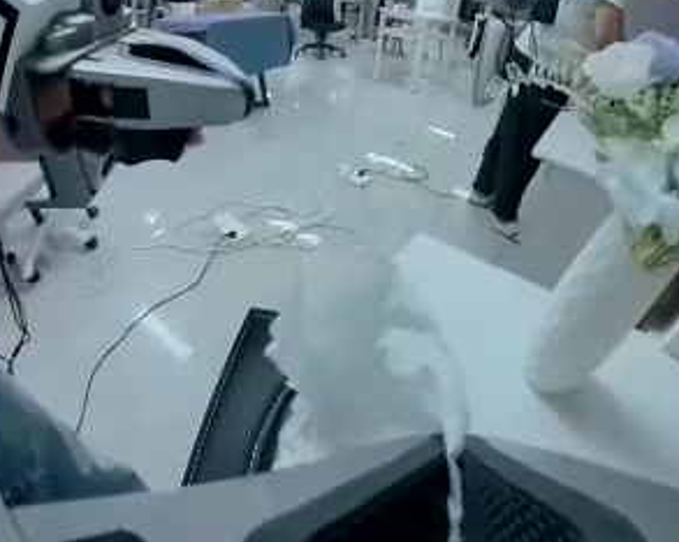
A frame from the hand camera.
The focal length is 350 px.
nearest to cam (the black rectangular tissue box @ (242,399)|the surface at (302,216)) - the black rectangular tissue box @ (242,399)
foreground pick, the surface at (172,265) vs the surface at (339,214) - the surface at (172,265)
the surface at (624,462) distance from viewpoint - 0.22 meters
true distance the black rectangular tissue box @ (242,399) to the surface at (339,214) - 1.53 meters
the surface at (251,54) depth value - 1.96 meters
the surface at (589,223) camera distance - 0.73 meters
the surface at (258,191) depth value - 1.83 meters
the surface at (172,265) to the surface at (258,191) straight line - 0.60 meters
